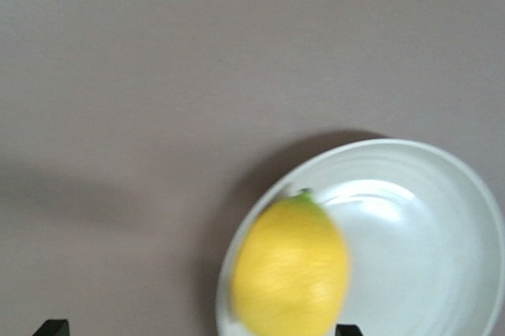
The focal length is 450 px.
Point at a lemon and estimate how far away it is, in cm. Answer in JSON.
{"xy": [288, 275], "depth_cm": 23.1}
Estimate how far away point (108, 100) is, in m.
0.243
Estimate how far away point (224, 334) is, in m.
0.256
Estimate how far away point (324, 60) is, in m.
0.261
